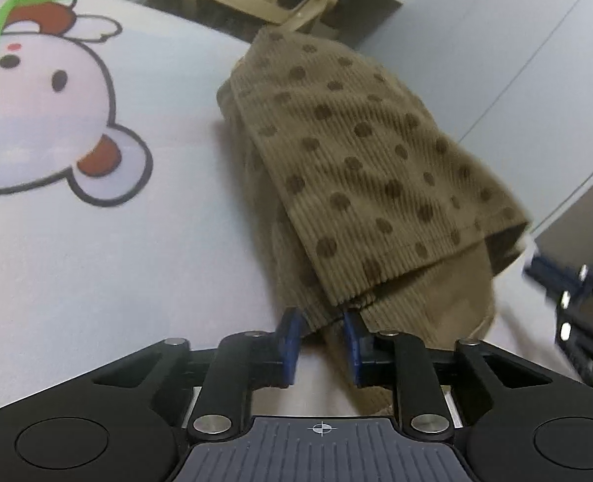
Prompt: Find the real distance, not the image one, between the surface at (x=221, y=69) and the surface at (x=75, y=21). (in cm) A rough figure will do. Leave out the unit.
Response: 14

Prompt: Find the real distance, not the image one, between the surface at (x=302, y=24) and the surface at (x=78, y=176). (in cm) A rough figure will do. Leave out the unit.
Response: 95

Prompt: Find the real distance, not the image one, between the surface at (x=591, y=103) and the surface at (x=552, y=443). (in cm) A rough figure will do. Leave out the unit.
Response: 91

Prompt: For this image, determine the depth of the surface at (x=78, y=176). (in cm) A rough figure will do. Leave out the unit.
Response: 17

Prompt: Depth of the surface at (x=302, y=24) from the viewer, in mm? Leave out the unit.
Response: 918

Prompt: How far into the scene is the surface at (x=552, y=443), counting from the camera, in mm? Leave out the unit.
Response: 46

